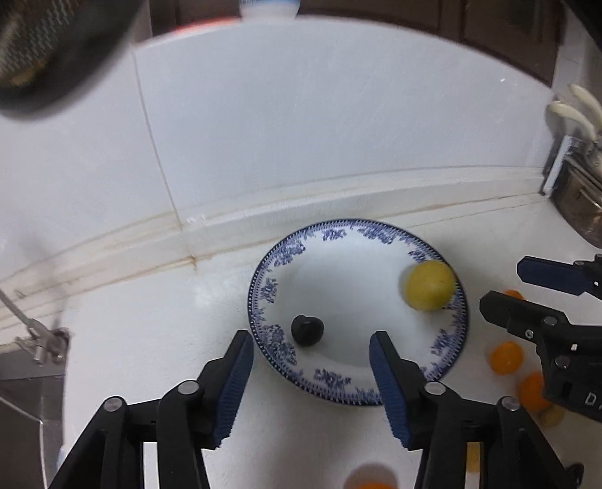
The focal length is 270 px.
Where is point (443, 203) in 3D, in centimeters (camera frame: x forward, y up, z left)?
(37.2, 6.7, -21.8)

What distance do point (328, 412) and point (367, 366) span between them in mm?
52

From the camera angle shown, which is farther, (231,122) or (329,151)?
(329,151)

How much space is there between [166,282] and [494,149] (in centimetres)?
52.0

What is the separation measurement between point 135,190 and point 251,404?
0.237 m

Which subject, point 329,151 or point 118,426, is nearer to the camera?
point 118,426

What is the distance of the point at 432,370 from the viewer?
18.7 centimetres

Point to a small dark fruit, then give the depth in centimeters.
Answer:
[307,330], 21.4 centimeters

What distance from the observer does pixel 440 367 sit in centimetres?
18.8

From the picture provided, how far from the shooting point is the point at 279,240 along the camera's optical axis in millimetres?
328

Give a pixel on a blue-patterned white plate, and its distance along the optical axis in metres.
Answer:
(350, 273), 0.282 metres

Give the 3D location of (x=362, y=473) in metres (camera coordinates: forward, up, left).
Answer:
(0.141, -0.166, -0.044)

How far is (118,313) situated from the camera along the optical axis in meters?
0.253

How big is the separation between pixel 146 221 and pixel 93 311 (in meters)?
0.134

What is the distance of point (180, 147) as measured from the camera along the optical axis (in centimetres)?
23.4

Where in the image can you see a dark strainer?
[46, 31]

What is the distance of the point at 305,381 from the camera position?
18.9 centimetres

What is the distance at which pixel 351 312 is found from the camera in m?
0.247

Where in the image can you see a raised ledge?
(359, 194)

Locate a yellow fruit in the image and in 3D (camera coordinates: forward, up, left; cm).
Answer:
[430,285], at (21.8, -3.5, -11.4)

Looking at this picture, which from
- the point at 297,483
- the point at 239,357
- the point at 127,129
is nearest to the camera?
the point at 239,357

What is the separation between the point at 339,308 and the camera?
0.822 ft
